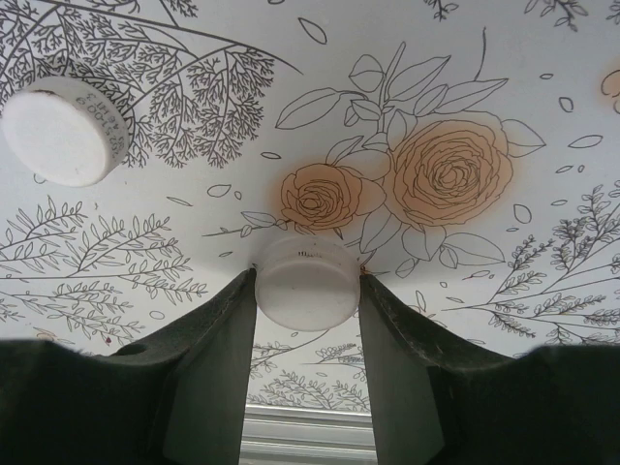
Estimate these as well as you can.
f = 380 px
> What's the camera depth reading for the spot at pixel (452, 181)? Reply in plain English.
The photo places the spot at pixel (452, 181) at a depth of 12.1 centimeters.
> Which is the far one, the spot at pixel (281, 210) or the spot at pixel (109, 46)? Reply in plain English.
Checking the spot at pixel (281, 210) against the spot at pixel (109, 46), the farther from the camera turns out to be the spot at pixel (281, 210).
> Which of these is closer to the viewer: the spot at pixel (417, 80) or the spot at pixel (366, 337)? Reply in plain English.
Looking at the spot at pixel (417, 80) and the spot at pixel (366, 337), the camera sits closer to the spot at pixel (417, 80).
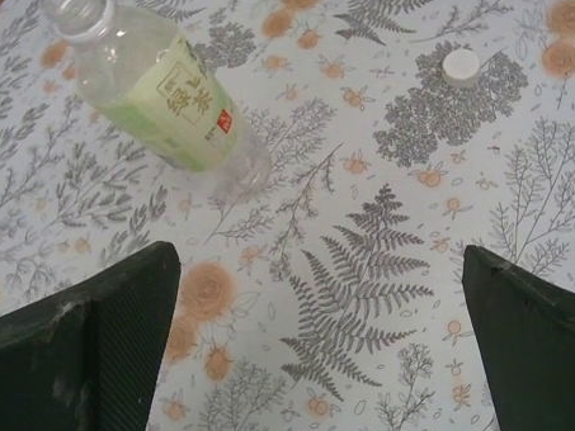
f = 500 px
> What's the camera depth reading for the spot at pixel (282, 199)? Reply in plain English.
The photo places the spot at pixel (282, 199) at a depth of 40.4 centimeters.
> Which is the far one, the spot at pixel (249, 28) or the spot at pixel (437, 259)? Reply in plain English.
Checking the spot at pixel (249, 28) against the spot at pixel (437, 259), the farther from the camera turns out to be the spot at pixel (249, 28).
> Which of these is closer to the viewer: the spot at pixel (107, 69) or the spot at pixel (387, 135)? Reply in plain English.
Looking at the spot at pixel (107, 69) and the spot at pixel (387, 135), the camera sits closer to the spot at pixel (107, 69).
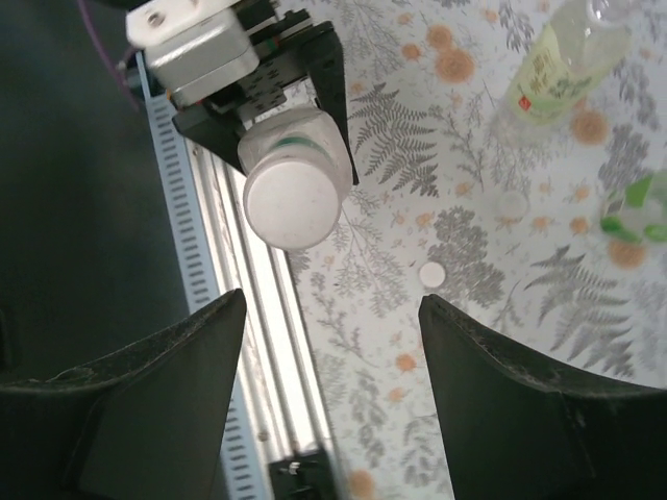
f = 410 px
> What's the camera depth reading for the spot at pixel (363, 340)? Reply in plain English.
The photo places the spot at pixel (363, 340) at a depth of 47.1 centimeters.
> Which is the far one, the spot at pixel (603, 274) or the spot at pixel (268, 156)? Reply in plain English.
Checking the spot at pixel (603, 274) against the spot at pixel (268, 156), the farther from the camera turns out to be the spot at pixel (603, 274).
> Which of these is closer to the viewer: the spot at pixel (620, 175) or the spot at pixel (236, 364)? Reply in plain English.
Looking at the spot at pixel (620, 175) and the spot at pixel (236, 364), the camera sits closer to the spot at pixel (236, 364).
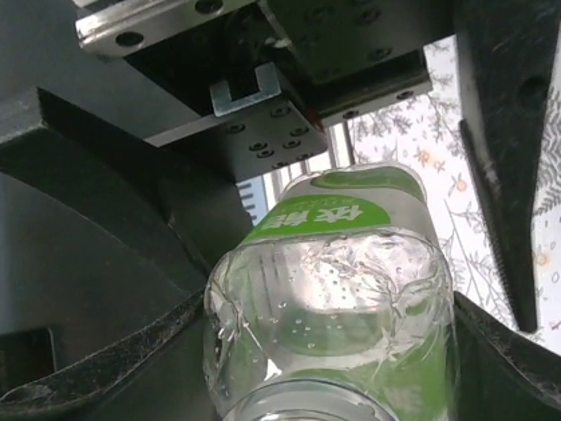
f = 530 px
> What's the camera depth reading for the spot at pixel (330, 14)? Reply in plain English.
The photo places the spot at pixel (330, 14) at a depth of 11.7 centimeters.
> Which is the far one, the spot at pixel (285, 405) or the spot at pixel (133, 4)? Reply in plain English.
Checking the spot at pixel (285, 405) against the spot at pixel (133, 4), the farther from the camera turns out to be the spot at pixel (133, 4).
